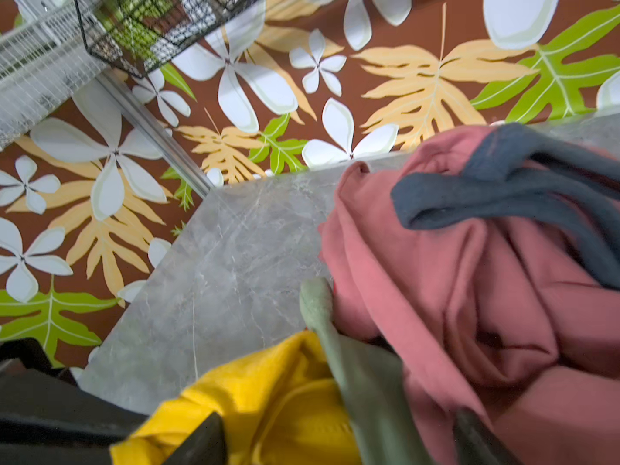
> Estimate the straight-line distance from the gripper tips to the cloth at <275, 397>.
2.2 centimeters
